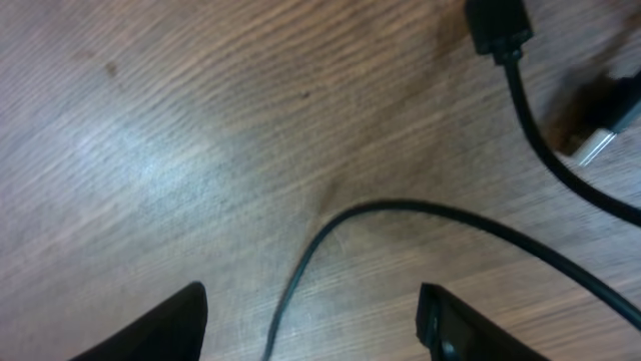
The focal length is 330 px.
**Could you tell me the side and height adjustment to line the gripper up with the plug at (497, 16)? Measure in mm.**
right: 55 / up: 76

**How far in the gripper's pointing direction does the plug at (497, 16) lie beyond the fingertips? Measure in mm.**
39

